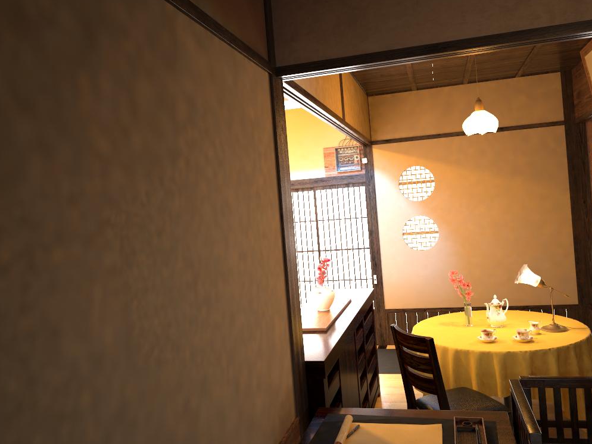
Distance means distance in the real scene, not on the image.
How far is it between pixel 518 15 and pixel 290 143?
14.6 feet

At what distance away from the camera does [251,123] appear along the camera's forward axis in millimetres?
2264

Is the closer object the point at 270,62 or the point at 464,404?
the point at 270,62

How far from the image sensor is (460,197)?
20.2ft

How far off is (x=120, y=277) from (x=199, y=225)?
465 millimetres

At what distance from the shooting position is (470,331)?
414 centimetres

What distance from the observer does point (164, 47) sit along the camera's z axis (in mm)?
1563

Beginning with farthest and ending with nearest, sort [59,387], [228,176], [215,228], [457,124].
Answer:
[457,124] > [228,176] > [215,228] > [59,387]

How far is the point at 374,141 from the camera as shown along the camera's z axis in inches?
251

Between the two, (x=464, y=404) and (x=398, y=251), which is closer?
(x=464, y=404)

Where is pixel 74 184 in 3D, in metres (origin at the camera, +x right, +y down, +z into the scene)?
(-0.48, -0.08, 1.14)

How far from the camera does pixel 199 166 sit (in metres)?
1.74

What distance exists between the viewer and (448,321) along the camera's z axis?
452cm

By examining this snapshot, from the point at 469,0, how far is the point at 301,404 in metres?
2.10

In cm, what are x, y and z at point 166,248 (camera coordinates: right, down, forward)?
(-37, 7, 150)

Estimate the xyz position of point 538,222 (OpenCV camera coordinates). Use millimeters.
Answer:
(2735, 9, 5948)

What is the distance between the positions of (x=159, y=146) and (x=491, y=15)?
170 centimetres

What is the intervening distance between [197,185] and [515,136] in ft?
16.9

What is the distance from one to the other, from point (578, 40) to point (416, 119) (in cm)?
198

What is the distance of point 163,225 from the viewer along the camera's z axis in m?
1.50

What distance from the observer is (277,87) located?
2.64 metres

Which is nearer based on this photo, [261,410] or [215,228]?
[215,228]

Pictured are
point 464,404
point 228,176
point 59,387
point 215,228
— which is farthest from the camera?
point 464,404
